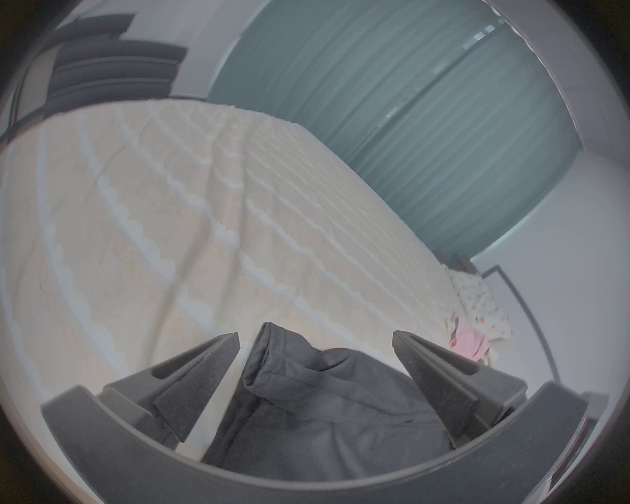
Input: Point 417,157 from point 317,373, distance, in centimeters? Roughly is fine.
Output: 163
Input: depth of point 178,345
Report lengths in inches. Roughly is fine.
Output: 4
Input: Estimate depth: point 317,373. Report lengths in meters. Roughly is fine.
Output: 0.14
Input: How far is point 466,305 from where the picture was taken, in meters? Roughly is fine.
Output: 0.89
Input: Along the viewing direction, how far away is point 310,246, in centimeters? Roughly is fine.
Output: 27
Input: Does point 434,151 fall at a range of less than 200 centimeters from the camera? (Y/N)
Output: Y
